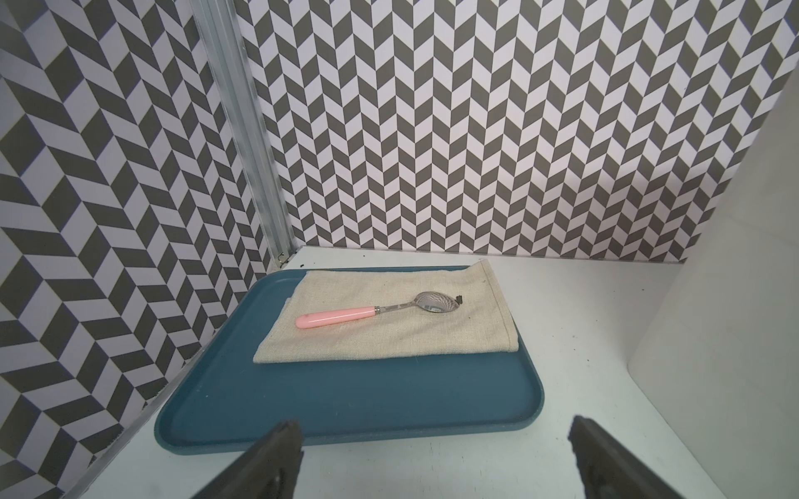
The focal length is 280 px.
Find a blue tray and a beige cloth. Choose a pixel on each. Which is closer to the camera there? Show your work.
Blue tray: at (353, 401), depth ≈ 24.5 cm
Beige cloth: at (414, 331), depth ≈ 29.5 cm
Compare the depths: 24.5 < 29.5
Closer: blue tray
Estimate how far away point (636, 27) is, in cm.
34.9
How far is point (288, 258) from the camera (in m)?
0.501
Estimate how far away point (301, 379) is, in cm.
26.2
